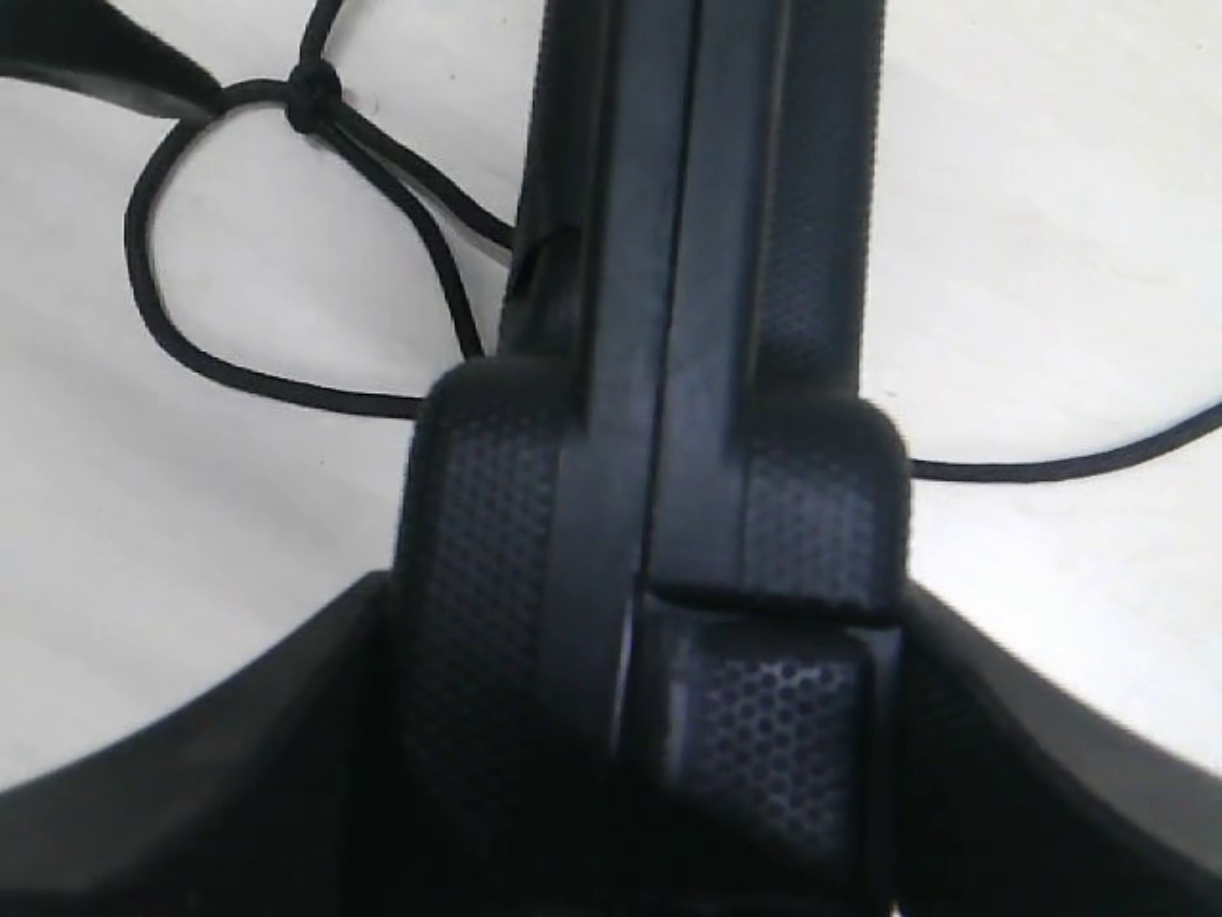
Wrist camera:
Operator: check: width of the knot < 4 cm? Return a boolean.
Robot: True
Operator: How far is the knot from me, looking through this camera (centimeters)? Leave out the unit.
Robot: 31.2
